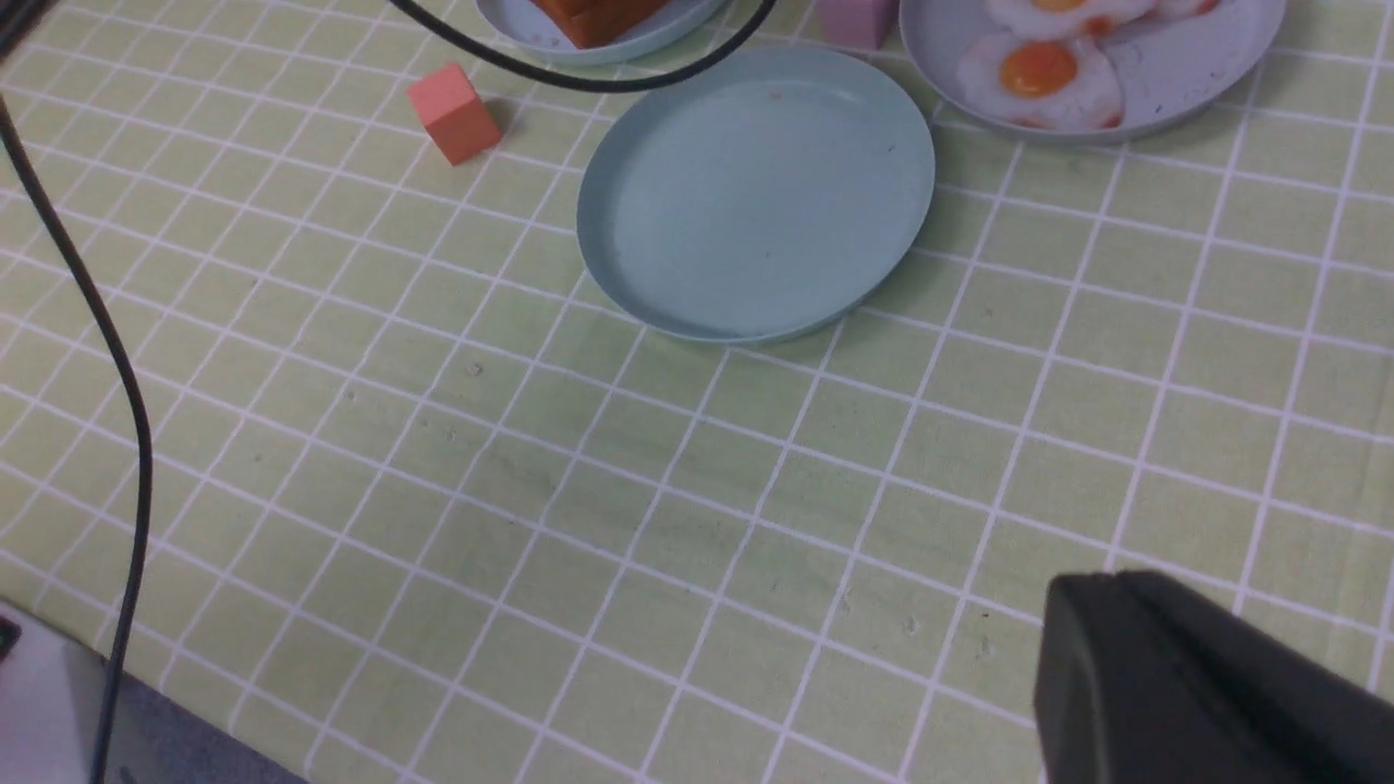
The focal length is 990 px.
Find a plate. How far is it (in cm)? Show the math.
Position in the image: (753, 203)
Endpoints: (594, 277), (924, 119)
Size in pixels = √((924 − 594)² + (277 − 119)²) = 366 px
Actual size ≈ 18.9 cm
Distance = focal length × actual size ÷ size in pixels = 990 × 18.9 ÷ 366 = 51.1 cm
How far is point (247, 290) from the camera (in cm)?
59.6
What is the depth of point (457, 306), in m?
0.55
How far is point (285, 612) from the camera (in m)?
0.49
